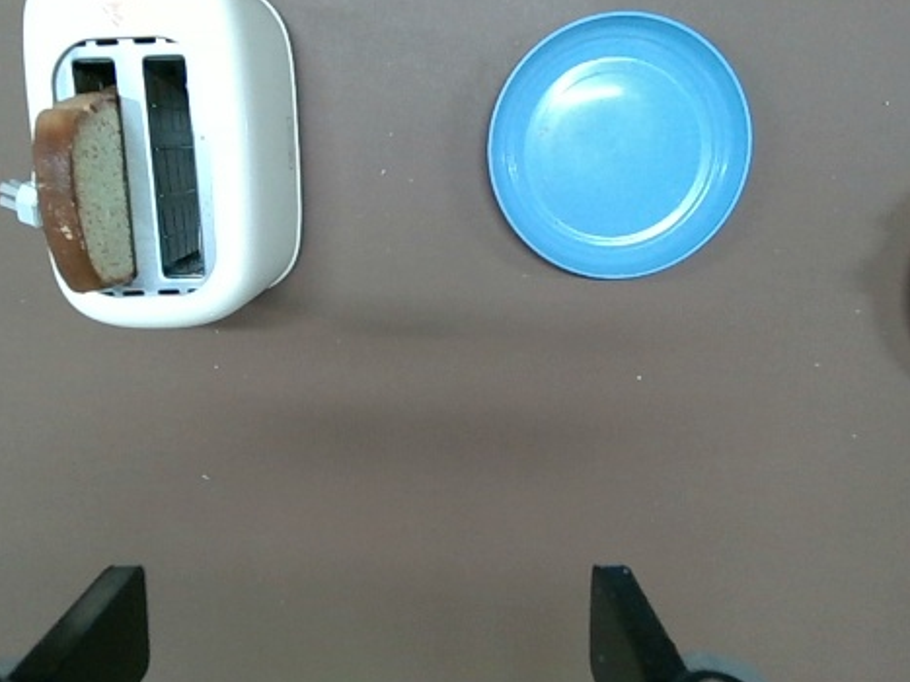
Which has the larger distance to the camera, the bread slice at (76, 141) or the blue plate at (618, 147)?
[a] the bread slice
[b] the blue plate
b
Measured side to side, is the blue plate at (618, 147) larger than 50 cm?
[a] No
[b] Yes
a
